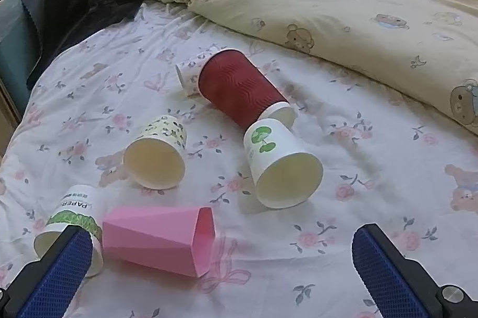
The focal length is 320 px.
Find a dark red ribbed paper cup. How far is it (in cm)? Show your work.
Pixel: (235, 88)
Endpoints: (227, 115), (265, 77)
Size in pixels = √((265 − 227)² + (115 − 77)²) = 54 px
Physical size ≈ 6.9 cm
Depth = focal length × physical size ÷ size in pixels = 320 × 6.9 ÷ 54 = 40.9 cm
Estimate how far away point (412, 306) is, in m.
0.065
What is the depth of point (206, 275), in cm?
27.5
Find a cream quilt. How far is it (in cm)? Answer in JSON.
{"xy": [458, 20], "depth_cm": 39.4}
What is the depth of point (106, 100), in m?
0.515
